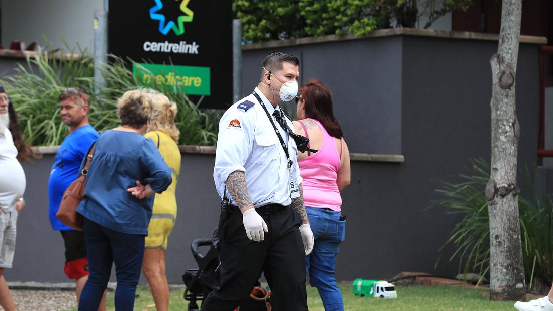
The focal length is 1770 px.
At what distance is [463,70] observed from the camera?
2119cm

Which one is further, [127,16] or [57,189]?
[127,16]

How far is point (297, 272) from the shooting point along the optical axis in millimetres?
9906

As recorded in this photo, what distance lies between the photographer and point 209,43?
21.9 meters

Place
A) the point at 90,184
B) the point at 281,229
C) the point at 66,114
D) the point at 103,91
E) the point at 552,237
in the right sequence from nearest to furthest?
1. the point at 281,229
2. the point at 90,184
3. the point at 66,114
4. the point at 552,237
5. the point at 103,91

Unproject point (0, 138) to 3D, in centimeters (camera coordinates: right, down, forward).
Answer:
(-215, -13, 1372)

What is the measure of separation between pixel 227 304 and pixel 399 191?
10.5 metres

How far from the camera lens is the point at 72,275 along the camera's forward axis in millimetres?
14292

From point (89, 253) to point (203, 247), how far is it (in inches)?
273

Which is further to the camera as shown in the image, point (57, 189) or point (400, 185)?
point (400, 185)

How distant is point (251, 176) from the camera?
9929 mm

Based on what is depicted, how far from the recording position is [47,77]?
2150 centimetres

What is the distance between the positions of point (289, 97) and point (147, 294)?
820 cm

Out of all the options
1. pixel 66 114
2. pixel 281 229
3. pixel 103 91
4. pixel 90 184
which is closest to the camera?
pixel 281 229

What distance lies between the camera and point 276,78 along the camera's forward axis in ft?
33.3

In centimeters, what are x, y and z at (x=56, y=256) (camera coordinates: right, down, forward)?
(-239, 110, 1912)

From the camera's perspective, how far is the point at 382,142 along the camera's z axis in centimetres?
2095

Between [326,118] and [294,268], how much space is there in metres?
2.64

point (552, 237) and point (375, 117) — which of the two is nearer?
point (552, 237)

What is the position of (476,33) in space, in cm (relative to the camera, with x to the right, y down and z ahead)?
(242, -147, 2135)

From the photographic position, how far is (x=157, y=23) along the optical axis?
21.2m

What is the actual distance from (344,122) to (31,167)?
14.2 ft

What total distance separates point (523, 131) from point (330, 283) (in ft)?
33.2
